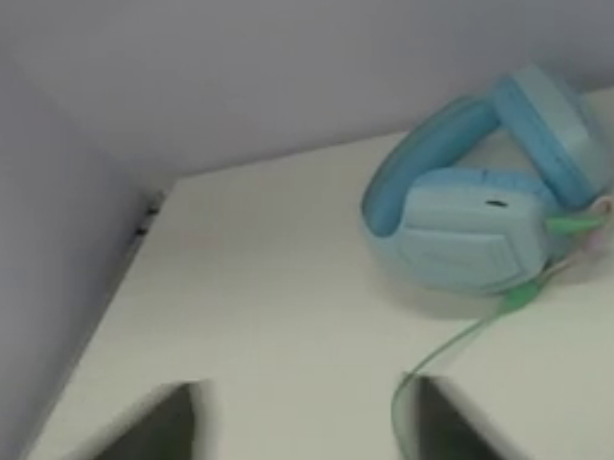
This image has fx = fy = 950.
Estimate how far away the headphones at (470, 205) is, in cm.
65.0
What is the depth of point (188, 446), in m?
0.127
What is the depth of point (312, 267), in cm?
82.3
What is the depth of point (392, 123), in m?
0.883
